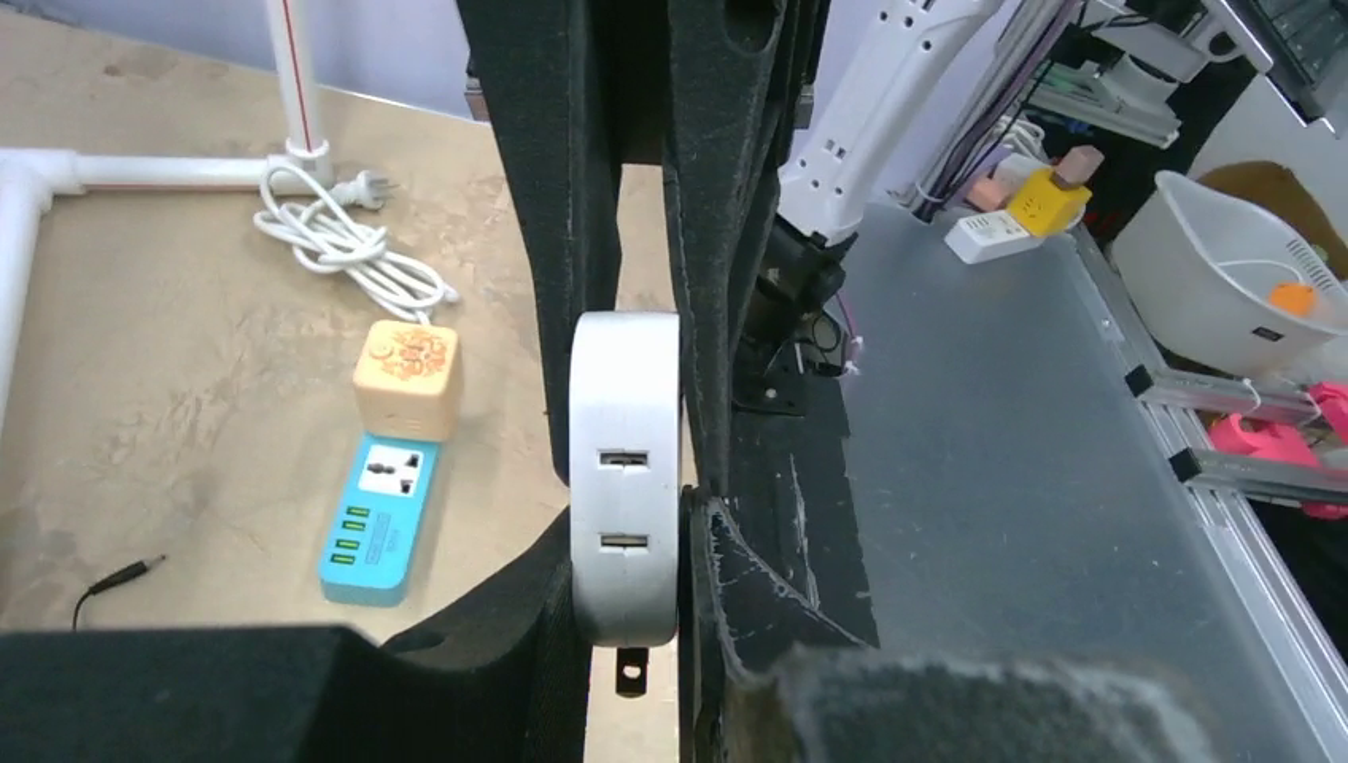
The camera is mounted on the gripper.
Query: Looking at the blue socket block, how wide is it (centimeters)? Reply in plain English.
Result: Close to 4.9 centimetres.
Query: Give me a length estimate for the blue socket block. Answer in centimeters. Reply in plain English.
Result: I'd put the blue socket block at 10.5 centimetres.
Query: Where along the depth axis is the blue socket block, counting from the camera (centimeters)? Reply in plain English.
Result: The depth is 41.3 centimetres.
